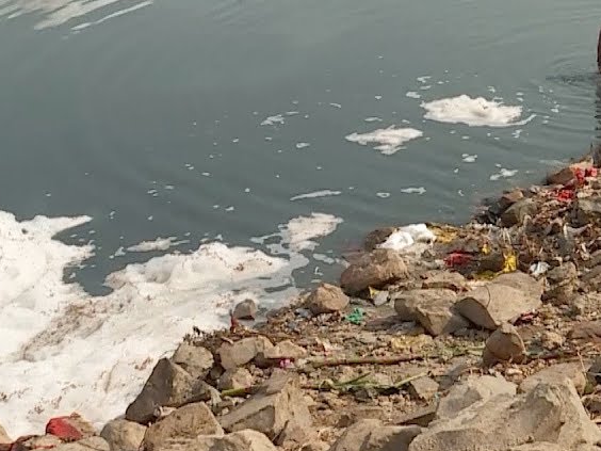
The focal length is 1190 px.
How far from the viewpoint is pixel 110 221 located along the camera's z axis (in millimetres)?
10749

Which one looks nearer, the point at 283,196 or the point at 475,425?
the point at 475,425

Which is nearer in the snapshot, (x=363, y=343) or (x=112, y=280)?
(x=363, y=343)

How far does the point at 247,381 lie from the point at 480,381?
74.1 inches

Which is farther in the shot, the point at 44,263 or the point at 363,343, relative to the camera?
the point at 44,263

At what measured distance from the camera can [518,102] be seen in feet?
41.9

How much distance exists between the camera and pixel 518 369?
6930 mm

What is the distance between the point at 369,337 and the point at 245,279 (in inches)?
69.4

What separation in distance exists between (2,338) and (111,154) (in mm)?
3577

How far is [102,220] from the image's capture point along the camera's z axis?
10776 mm

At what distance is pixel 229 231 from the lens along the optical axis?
1042 centimetres

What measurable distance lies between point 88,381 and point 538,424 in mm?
3781

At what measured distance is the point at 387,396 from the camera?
23.4 feet

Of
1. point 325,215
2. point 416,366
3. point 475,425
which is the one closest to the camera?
point 475,425

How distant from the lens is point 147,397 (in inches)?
299

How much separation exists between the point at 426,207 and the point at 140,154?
123 inches

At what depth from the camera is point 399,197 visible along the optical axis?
10865 mm

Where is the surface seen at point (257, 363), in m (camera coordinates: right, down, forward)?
(-0.28, 0.89, 7.82)

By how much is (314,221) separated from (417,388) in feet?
12.0

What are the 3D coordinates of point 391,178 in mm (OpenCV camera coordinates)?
(863, -443, 11257)

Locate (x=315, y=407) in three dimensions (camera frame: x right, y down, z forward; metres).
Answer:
(0.09, 1.07, 7.09)

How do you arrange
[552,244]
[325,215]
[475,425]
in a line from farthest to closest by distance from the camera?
[325,215], [552,244], [475,425]

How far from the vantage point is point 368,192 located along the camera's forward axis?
433 inches
